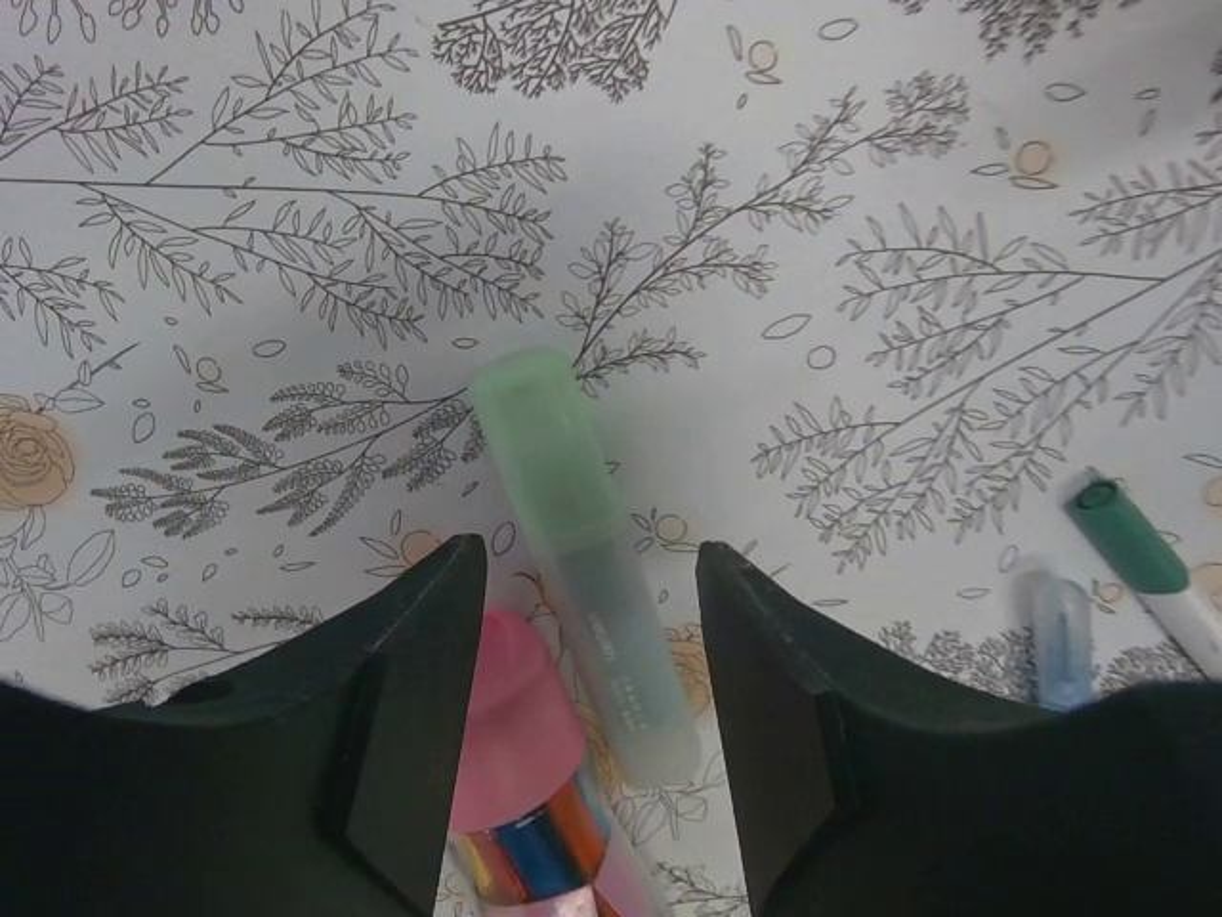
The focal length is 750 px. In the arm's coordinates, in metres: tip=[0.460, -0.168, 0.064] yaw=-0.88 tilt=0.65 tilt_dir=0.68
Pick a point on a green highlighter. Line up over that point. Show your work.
Green highlighter: pixel (531, 409)
Where the gripper would land: (589, 522)
Offset right in the image ≈ -0.012 m
Offset up in the image ≈ 0.026 m
Image right, in the arm's axes = (cos(yaw), sin(yaw)) = (cos(-0.88), sin(-0.88)) = (0.637, -0.771)
Image up, in the arm's axes = (-sin(yaw), cos(yaw)) = (0.771, 0.637)
Move = offset right × image right + offset up × image up = -0.012 × (0.637, -0.771) + 0.026 × (0.771, 0.637) = (0.012, 0.026) m
Target = tip + move = (0.460, -0.168) + (0.012, 0.026) = (0.472, -0.142) m
Distance to move = √(0.012² + 0.026²) = 0.029 m
Lined up to begin with (within 0.02 m)? 0.029 ≥ 0.02, so no
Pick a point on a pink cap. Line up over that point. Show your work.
Pink cap: pixel (524, 740)
Where the gripper would land: (589, 522)
Offset right in the image ≈ -0.014 m
Offset up in the image ≈ -0.045 m
Image right, in the arm's axes = (cos(yaw), sin(yaw)) = (cos(-0.88), sin(-0.88)) = (0.637, -0.771)
Image up, in the arm's axes = (-sin(yaw), cos(yaw)) = (0.771, 0.637)
Move = offset right × image right + offset up × image up = -0.014 × (0.637, -0.771) + (-0.045) × (0.771, 0.637) = (-0.044, -0.018) m
Target = tip + move = (0.460, -0.168) + (-0.044, -0.018) = (0.416, -0.186) m
Distance to move = √((-0.044)² + (-0.018)²) = 0.048 m
Lined up to begin with (within 0.02 m)? 0.048 ≥ 0.02, so no
